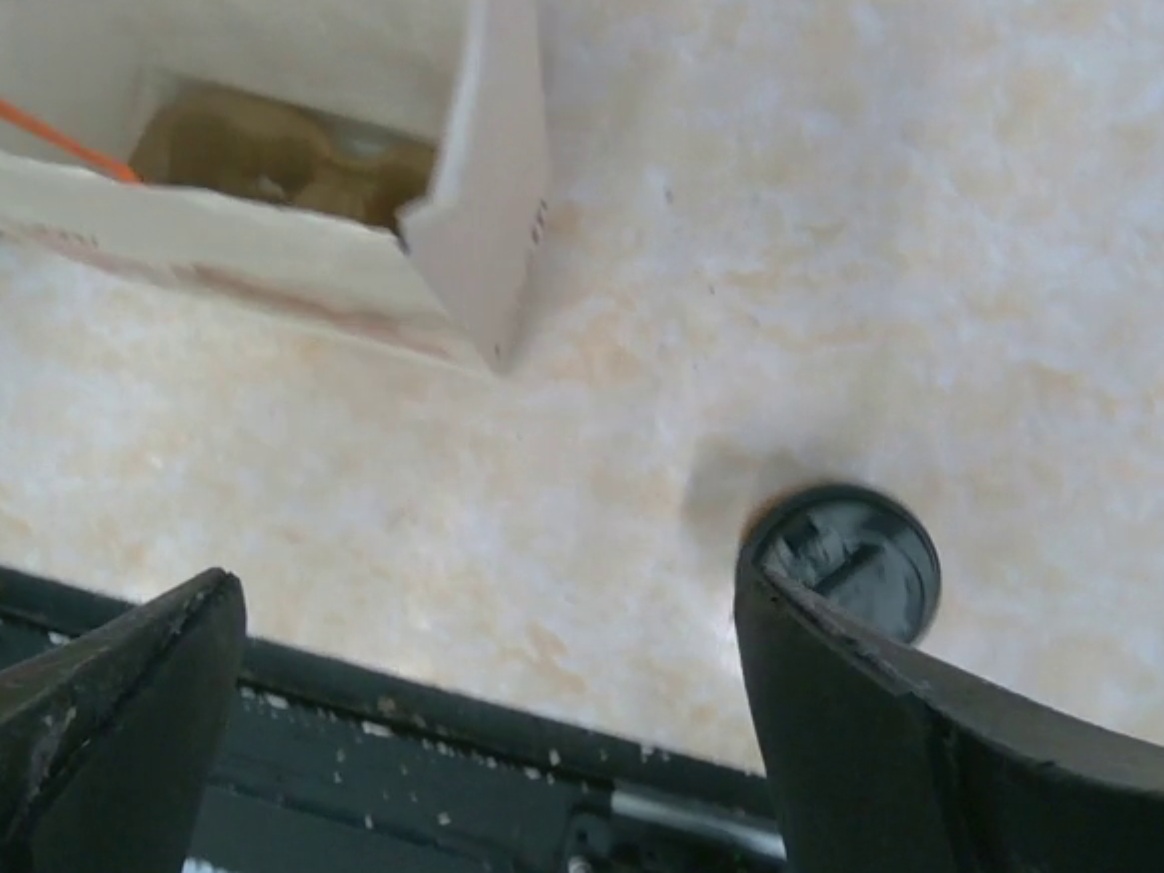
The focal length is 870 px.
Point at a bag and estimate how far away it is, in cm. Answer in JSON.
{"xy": [314, 100], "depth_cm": 46.8}
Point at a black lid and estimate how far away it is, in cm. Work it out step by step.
Location: (837, 540)
Edges: (768, 511), (938, 589)
Size in the image = sqrt((938 - 768)^2 + (589 - 511)^2) = 187 px
Actual size: about 8.1 cm
Depth = focal length * actual size / size in the image = 870 * 8.1 / 187 = 37.7 cm
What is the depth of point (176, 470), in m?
0.513
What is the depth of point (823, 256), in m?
0.465
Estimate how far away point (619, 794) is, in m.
0.506
